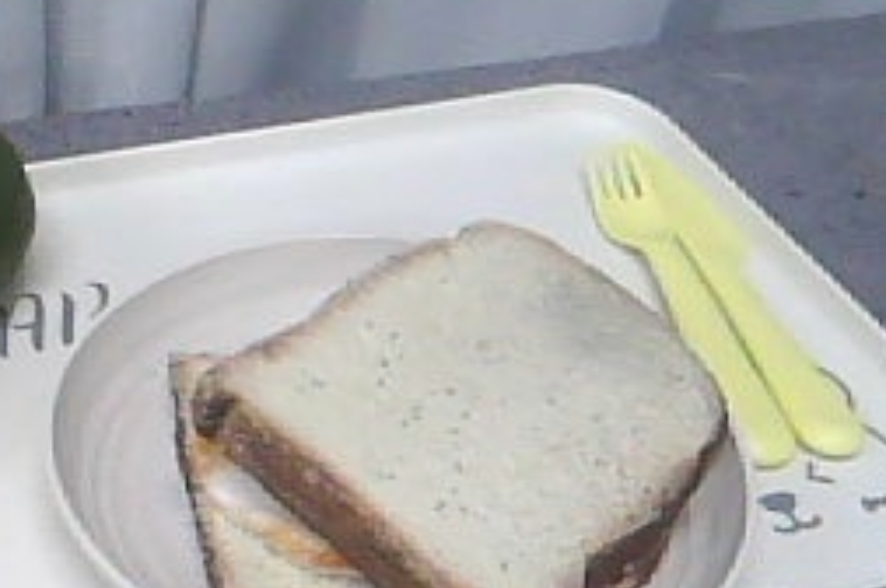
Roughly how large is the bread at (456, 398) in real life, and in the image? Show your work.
Actual size ~ 11.2 cm
Edges: (339, 289), (647, 576)
Size in pixels = sqrt((647 - 339)**2 + (576 - 289)**2) = 421 px
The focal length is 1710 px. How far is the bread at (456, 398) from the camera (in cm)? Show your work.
Depth = focal length * actual size / size in pixels = 1710 * 11.2 / 421 = 45.5 cm
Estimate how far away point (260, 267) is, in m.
0.554
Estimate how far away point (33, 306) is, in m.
0.557
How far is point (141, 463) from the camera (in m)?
0.501
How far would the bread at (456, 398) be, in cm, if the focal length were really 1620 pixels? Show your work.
Depth = focal length * actual size / size in pixels = 1620 * 11.2 / 421 = 43.1 cm
